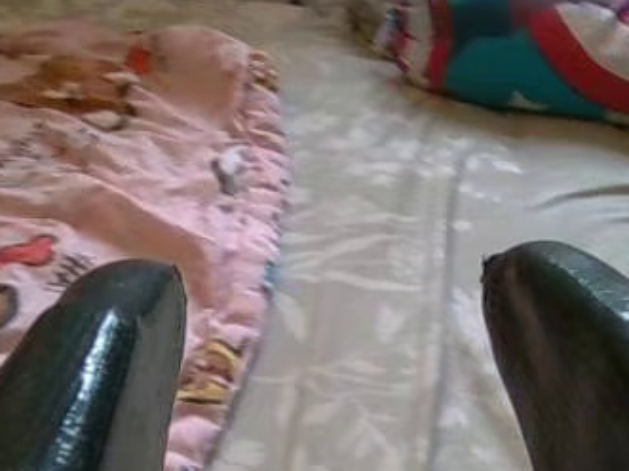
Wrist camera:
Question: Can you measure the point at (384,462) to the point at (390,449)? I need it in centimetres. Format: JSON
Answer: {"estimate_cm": 1.3}

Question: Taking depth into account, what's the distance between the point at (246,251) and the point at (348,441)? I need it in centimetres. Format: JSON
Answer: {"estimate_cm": 22.1}

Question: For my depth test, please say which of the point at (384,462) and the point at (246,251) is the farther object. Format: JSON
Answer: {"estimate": "point at (246,251)"}

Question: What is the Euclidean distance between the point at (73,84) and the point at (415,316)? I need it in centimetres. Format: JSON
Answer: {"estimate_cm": 58.4}

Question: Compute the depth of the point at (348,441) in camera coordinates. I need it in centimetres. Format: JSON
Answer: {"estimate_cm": 53.6}

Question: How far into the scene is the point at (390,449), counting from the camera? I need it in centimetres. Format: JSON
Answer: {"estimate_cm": 53.2}

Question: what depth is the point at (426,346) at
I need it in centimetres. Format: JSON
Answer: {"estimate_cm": 62.9}

